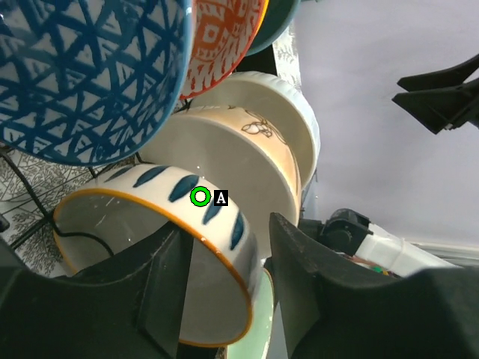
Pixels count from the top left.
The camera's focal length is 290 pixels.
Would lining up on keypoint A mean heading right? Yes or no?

no

